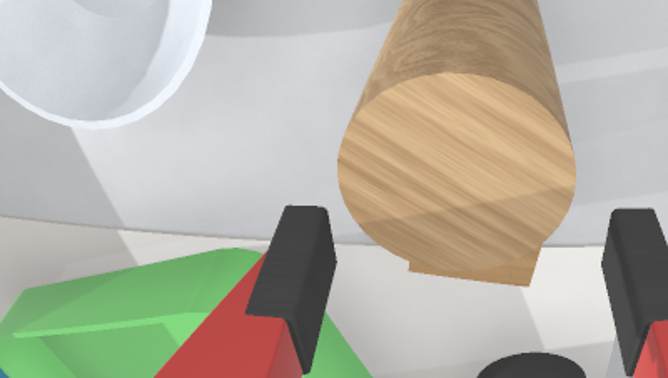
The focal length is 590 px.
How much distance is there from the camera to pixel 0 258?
1.019ft

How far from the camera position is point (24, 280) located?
1.036 ft

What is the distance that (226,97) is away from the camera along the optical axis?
0.689 ft

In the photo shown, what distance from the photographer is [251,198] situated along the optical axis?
9.26 inches

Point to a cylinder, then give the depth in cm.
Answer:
(461,122), 9.5 cm

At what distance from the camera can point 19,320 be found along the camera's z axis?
29.0cm

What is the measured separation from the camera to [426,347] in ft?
0.86
